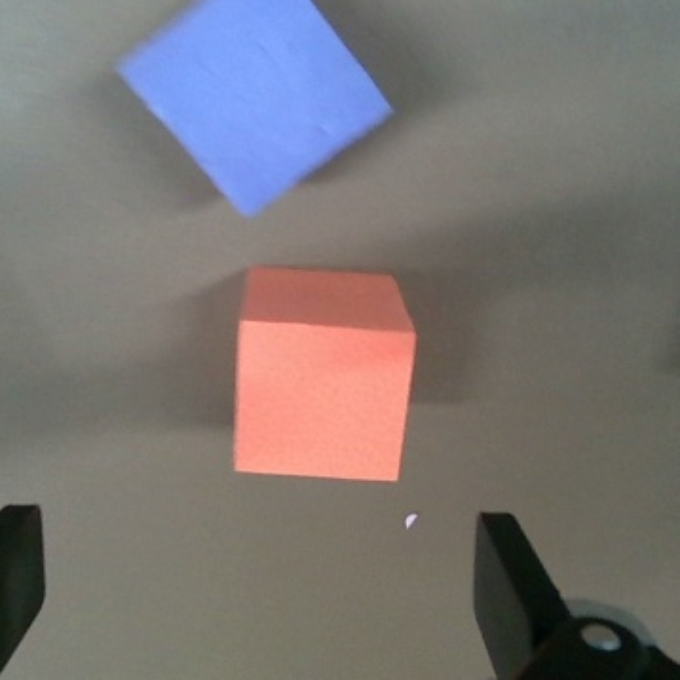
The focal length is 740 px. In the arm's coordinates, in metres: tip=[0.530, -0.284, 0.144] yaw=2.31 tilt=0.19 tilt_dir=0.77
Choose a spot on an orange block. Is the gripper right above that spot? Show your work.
Orange block: at (323, 373)
Spot straight below the gripper: (273, 379)
Error right in the picture ≈ 0.017 m
Error up in the picture ≈ 0.001 m
Picture right, in the arm's axes = (cos(yaw), sin(yaw)) = (cos(2.31), sin(2.31)) = (-0.674, 0.739)
Picture up, in the arm's axes = (-sin(yaw), cos(yaw)) = (-0.739, -0.674)
Move = error right × picture right + error up × picture up = 0.017 × (-0.674, 0.739) + 0.001 × (-0.739, -0.674) = (-0.012, 0.012) m
Goal = tip + move = (0.530, -0.284) + (-0.012, 0.012) = (0.518, -0.272) m
Distance to move = √((-0.012)² + 0.012²) = 0.017 m
Lined up (within 0.02 m)? 0.017 < 0.02, so yes
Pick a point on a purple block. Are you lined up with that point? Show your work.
Purple block: at (257, 78)
Spot straight below the gripper: (273, 379)
Error right in the picture ≈ -0.002 m
Error up in the picture ≈ 0.099 m
Picture right, in the arm's axes = (cos(yaw), sin(yaw)) = (cos(2.31), sin(2.31)) = (-0.674, 0.739)
Picture up, in the arm's axes = (-sin(yaw), cos(yaw)) = (-0.739, -0.674)
Move = error right × picture right + error up × picture up = -0.002 × (-0.674, 0.739) + 0.099 × (-0.739, -0.674) = (-0.072, -0.068) m
Goal = tip + move = (0.530, -0.284) + (-0.072, -0.068) = (0.458, -0.352) m
Distance to move = √((-0.072)² + (-0.068)²) = 0.099 m
Lined up (within 0.02 m)? 0.099 ≥ 0.02, so no
